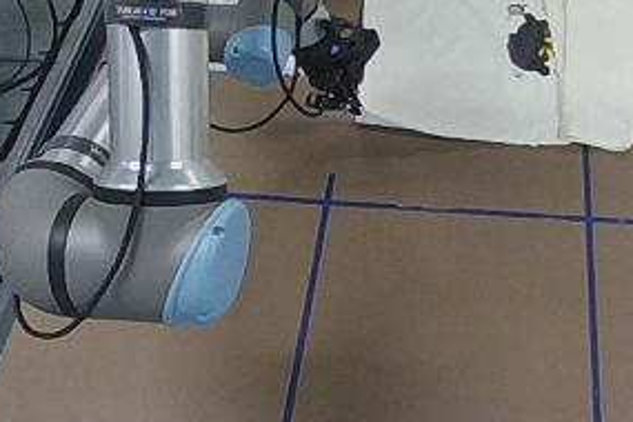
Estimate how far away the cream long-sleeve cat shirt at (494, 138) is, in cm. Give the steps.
Actual span ≈ 43.5 cm
Opposite edges: (360, 125), (629, 152)
Span in the image = √((629 − 360)² + (152 − 125)²) = 270 px
Focal length ≈ 820 px
Distance = focal length × actual span ÷ span in the image = 820 × 43.5 ÷ 270 = 132.1 cm
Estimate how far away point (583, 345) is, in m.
1.12
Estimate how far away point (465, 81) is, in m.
1.42
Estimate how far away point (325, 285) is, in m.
1.17
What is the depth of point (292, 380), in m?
1.09
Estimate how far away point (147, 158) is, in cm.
69.3
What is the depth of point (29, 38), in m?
2.47
